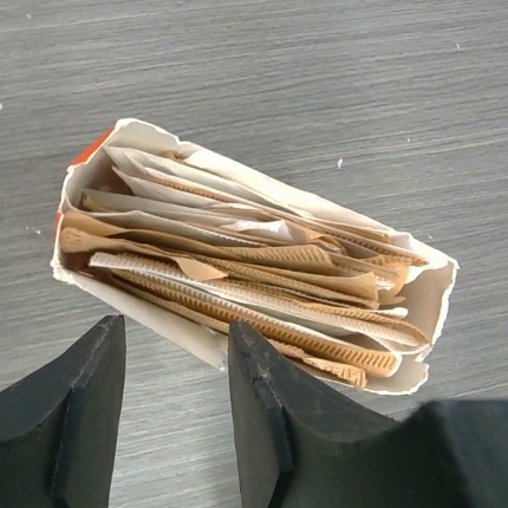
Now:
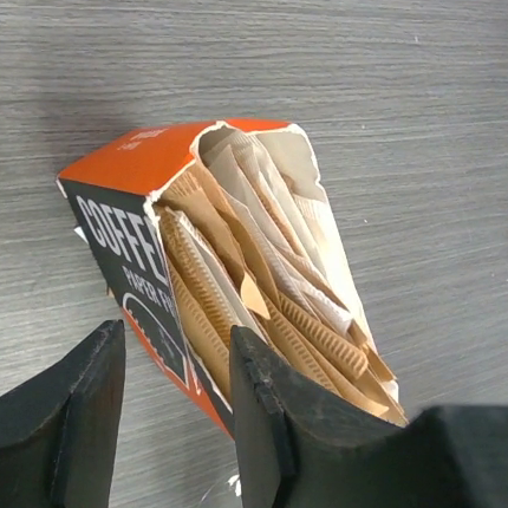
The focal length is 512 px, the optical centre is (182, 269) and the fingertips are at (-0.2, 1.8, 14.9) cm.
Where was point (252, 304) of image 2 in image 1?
[201, 275]
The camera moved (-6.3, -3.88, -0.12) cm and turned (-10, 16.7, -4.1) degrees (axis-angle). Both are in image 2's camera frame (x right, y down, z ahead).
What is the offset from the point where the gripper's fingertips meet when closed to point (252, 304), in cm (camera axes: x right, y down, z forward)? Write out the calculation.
Match in image 1: (201, 275)
Lens distortion: small
Corrected for the turn = (201, 275) rotated by (10, -16.7, 4.1) degrees = (51, 179)
Disparity in x = 51 - 252 = -201 px
Pixels from centre = 51 - 182 = -131 px
Depth = (focal length * move right - pixels from centre * move ahead) / disparity = (512 * (-6.3) - (-131) * (-0.12)) / (-201) = (-3225.6 - 15.72) / (-201) = -3241.32 / (-201) = 16.1 cm
Right of the camera = (x - centre x) * depth / focal length = (252 - 182) * 16.1 / 512 = 2.2 cm
Down from the camera = (y - centre y) * depth / focal length = (304 - 269) * 16.1 / 512 = 1.1 cm
From the fingertips = (right, down, depth) - fingertips = (2.2, 1.1, 16.1) - (-0.2, 1.8, 14.9) = (2.4, -0.7, 1.2) cm
Between the fingers? maybe
